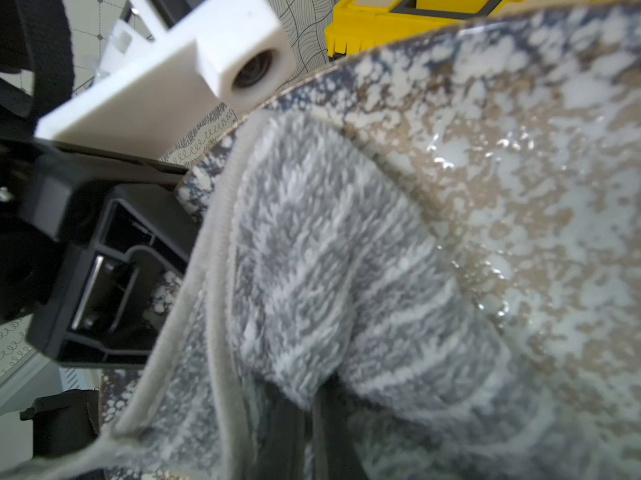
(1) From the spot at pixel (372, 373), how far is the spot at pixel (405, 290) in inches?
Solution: 0.9
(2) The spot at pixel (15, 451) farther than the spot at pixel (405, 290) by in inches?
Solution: 5.7
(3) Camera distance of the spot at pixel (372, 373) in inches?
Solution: 2.9
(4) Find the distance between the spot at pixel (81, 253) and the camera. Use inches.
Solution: 3.5
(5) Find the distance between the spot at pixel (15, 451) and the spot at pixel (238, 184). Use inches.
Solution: 13.0
